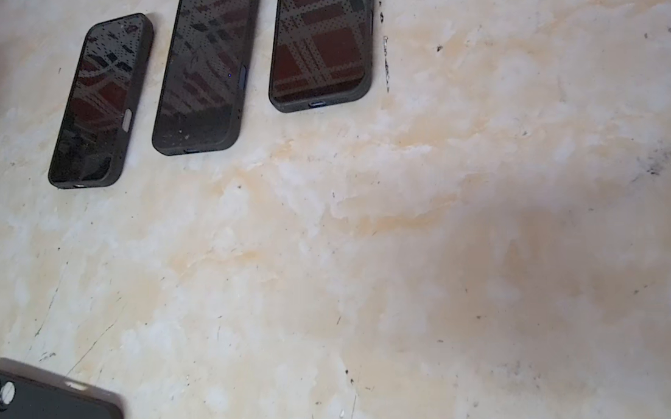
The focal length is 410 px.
which one closer to camera, point 401,98 or point 498,176?
[A] point 498,176
[B] point 401,98
A
which one closer to camera, point 365,30 or point 632,90?
[A] point 632,90
[B] point 365,30
A
which one closer to camera, point 267,387 or point 136,232?
[A] point 267,387
[B] point 136,232
A
In this photo, does point 492,18 lie less than 0.1 metres from the point the shot was taken from?
[A] Yes
[B] No
B
What's the spatial distance between point 492,18 and point 498,176?
[A] 0.101 metres
[B] 0.058 metres
[C] 0.034 metres
[D] 0.020 metres
A
